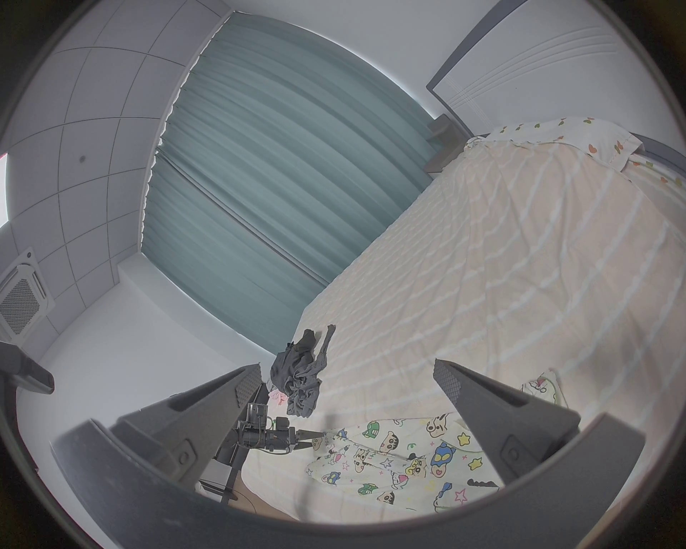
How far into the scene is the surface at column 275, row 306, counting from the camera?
Around 2.121 m.

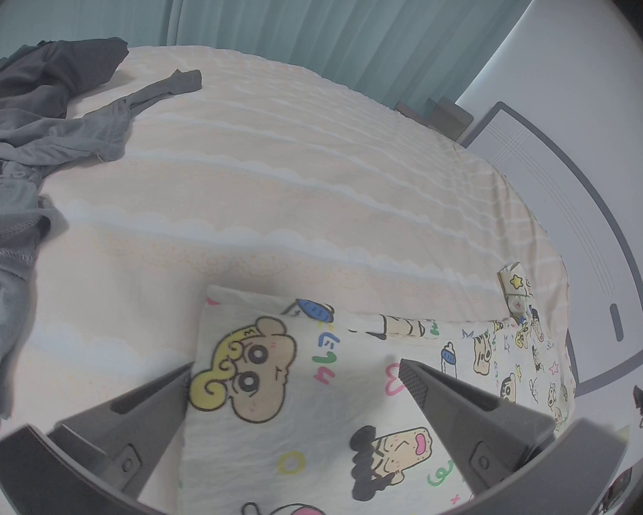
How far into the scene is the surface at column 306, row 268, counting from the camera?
Around 0.123 m.

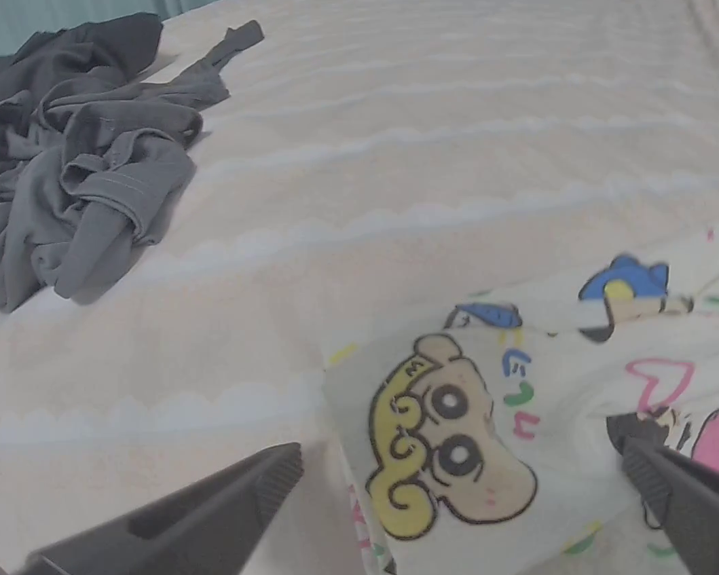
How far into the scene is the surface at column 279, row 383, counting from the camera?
Around 0.131 m.

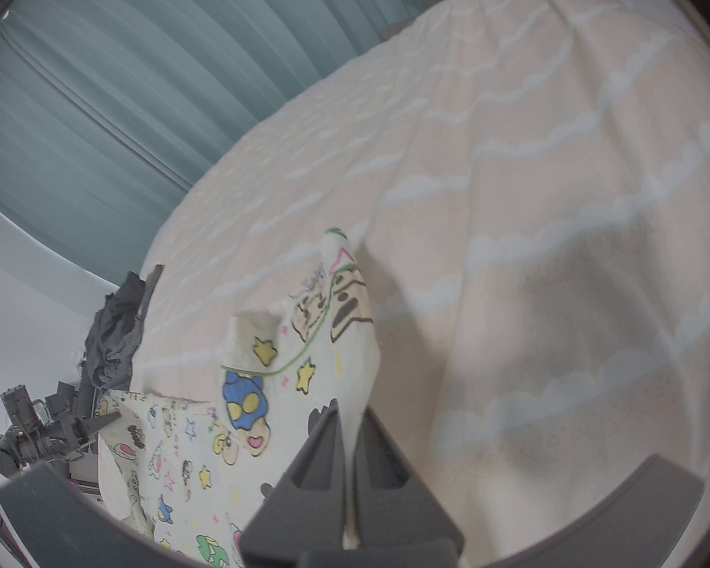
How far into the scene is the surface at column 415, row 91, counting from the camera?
Around 0.221 m.

